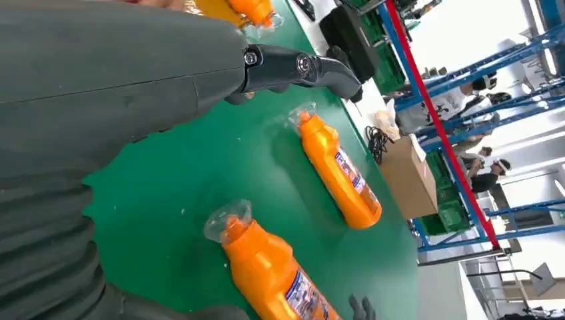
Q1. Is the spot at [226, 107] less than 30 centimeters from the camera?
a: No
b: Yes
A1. a: No

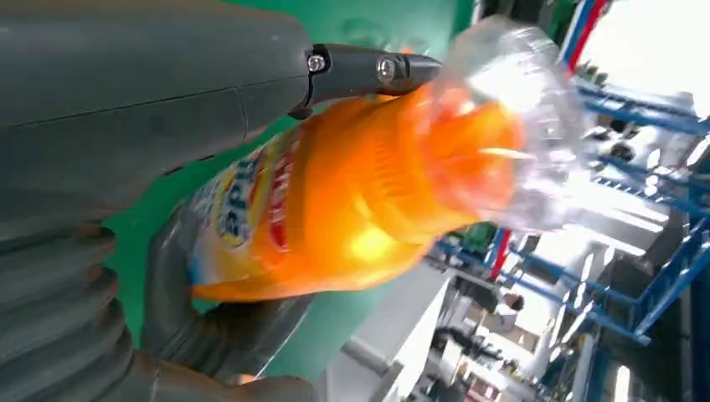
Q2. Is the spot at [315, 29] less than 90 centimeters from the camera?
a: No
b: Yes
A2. b: Yes

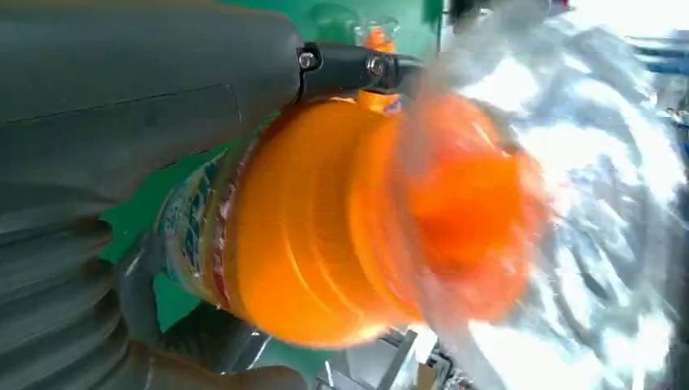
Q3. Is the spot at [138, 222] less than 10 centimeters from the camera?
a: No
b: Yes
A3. a: No

